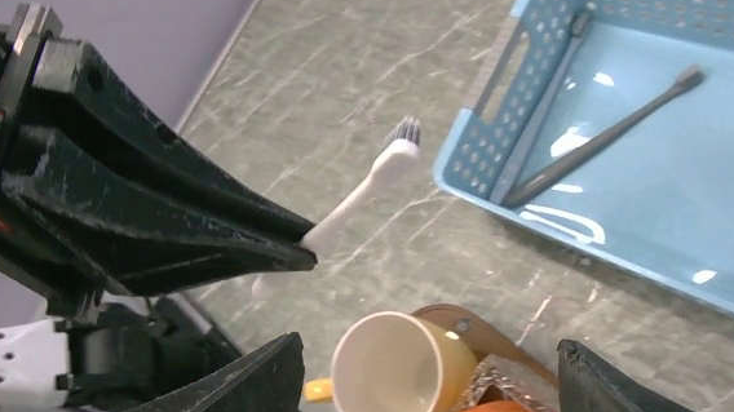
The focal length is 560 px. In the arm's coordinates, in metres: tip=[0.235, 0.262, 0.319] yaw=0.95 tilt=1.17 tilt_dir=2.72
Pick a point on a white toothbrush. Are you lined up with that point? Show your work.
White toothbrush: at (398, 160)
Spot straight below the gripper: (619, 396)
Error right in the image ≈ -0.020 m
Error up in the image ≈ 0.066 m
Image right, in the arm's axes = (cos(yaw), sin(yaw)) = (cos(0.95), sin(0.95)) = (0.582, 0.813)
Image up, in the arm's axes = (-sin(yaw), cos(yaw)) = (-0.813, 0.582)
Move = error right × image right + error up × image up = -0.020 × (0.582, 0.813) + 0.066 × (-0.813, 0.582) = (-0.065, 0.022) m
New position = tip + move = (0.235, 0.262) + (-0.065, 0.022) = (0.170, 0.284) m
Length of the move = √((-0.065)² + 0.022²) = 0.069 m
Lined up (within 0.02 m)? 0.069 ≥ 0.02, so no
